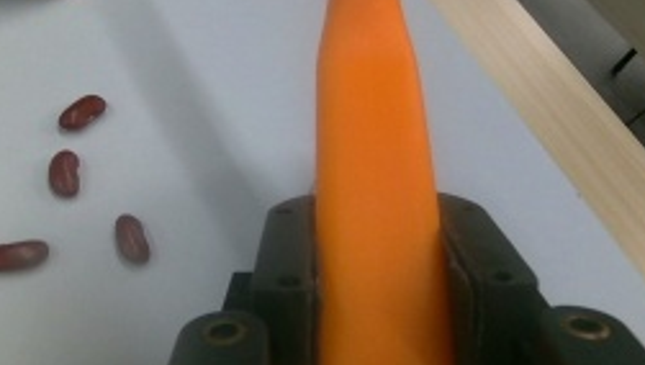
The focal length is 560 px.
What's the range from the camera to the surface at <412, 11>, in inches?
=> Around 10.8 in.
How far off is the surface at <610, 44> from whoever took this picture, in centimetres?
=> 170.0 cm from the camera.
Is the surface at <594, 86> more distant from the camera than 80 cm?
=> yep
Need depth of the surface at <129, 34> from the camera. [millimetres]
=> I'd say 207 mm.
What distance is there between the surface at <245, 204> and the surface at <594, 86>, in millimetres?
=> That's roughly 1601 mm.
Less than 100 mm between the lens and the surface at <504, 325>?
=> yep
